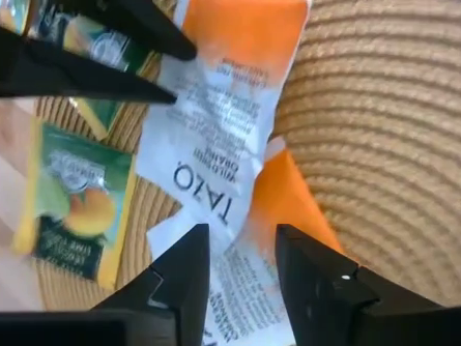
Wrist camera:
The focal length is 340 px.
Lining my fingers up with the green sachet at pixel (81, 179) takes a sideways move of 3 inches left.
